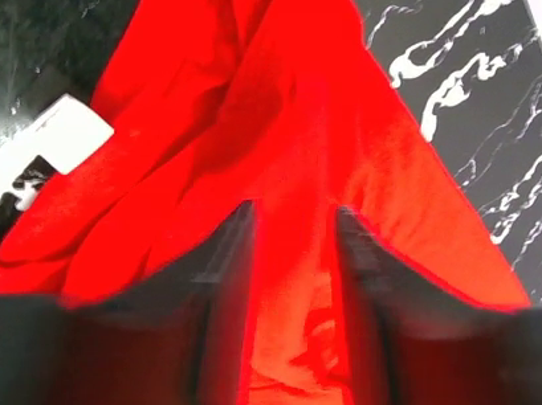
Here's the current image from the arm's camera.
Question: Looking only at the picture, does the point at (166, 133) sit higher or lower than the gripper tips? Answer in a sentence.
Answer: The point at (166, 133) is higher in the picture.

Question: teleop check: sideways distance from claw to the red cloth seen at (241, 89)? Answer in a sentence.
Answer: The TCP must translate sideways to align with the red cloth seen at (241, 89), by 3 cm left.

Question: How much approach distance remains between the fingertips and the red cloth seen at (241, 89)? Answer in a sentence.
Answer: The along-axis distance from the fingertips to the red cloth seen at (241, 89) works out to 9 cm.

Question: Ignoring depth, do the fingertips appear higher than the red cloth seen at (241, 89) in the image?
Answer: No.

